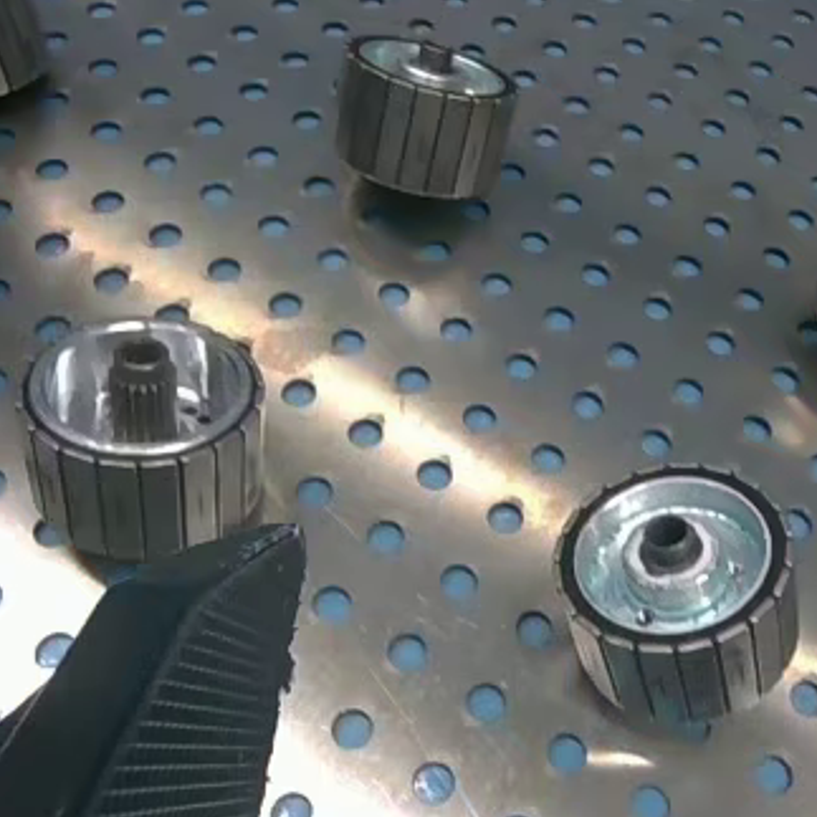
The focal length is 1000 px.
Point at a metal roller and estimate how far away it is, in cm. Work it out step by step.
Pixel: (140, 411)
Edge pixels: (26, 441), (261, 441)
Size in the image = 261 - 26 = 235 px
True size ~ 3.5 cm
Depth = focal length * true size / size in the image = 1000 * 3.5 / 235 = 14.9 cm
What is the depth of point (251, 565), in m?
0.087
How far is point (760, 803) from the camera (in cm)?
16.7
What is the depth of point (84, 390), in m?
0.160
